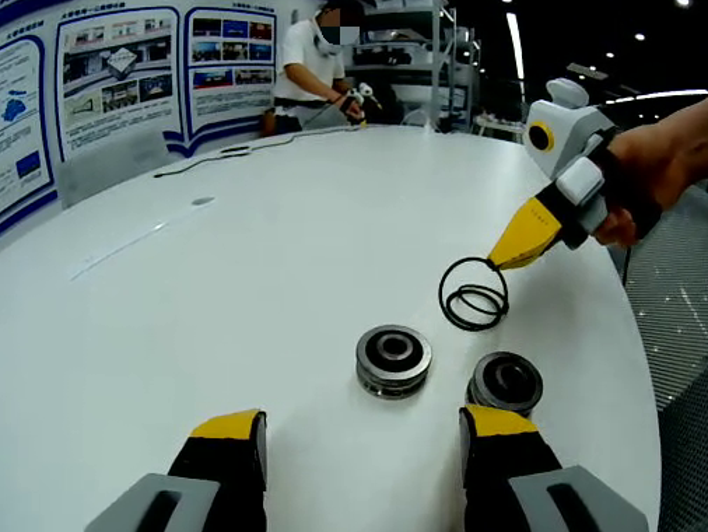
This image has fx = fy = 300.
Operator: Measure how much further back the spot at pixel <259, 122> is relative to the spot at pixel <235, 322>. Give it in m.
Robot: 2.217 metres
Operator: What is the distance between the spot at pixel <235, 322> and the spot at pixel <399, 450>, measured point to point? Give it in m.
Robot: 0.140 metres
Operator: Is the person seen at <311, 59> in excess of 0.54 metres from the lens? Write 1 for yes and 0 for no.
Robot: 1
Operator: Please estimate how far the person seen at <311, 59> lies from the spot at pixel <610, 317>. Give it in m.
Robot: 1.653 metres
